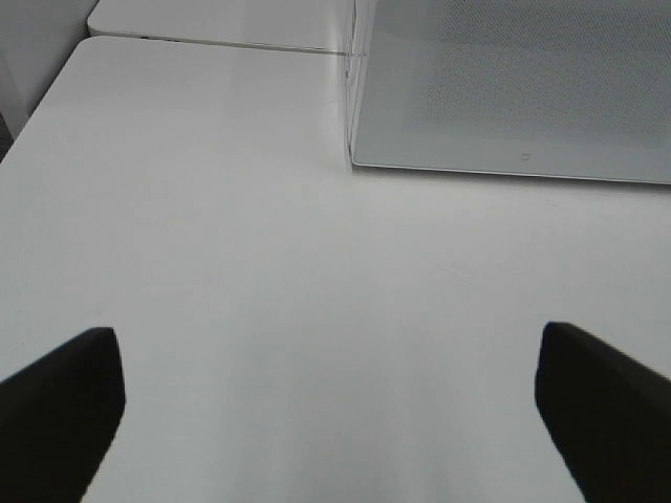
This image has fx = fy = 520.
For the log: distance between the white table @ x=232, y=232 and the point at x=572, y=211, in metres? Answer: About 0.33 metres
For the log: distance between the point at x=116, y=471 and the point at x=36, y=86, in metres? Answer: About 0.44 metres
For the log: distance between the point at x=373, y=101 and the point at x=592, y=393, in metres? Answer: About 0.39 metres
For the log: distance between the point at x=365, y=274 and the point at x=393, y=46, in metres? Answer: About 0.19 metres
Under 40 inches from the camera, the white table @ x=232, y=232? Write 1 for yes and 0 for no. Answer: 1
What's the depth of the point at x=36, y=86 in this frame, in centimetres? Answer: About 58 centimetres
